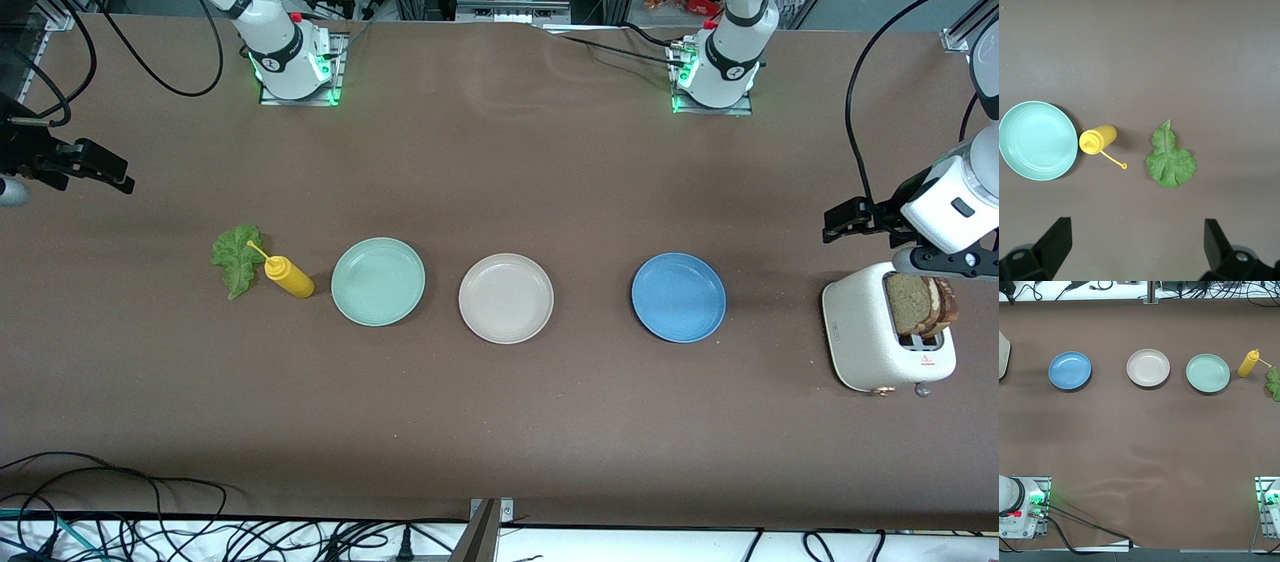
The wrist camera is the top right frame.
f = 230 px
Can the hand, opened 9 centimetres, get around the mint-green plate @ column 1037, row 140? (yes/no) no
ok so the yellow squeeze bottle @ column 1098, row 140 and the mint-green plate @ column 1037, row 140, which one is further away from the camera in this shot
Tell me briefly. The mint-green plate, I'd say.
The mint-green plate @ column 1037, row 140 and the yellow squeeze bottle @ column 1098, row 140: distance? Tell me briefly. Around 24.0 centimetres.
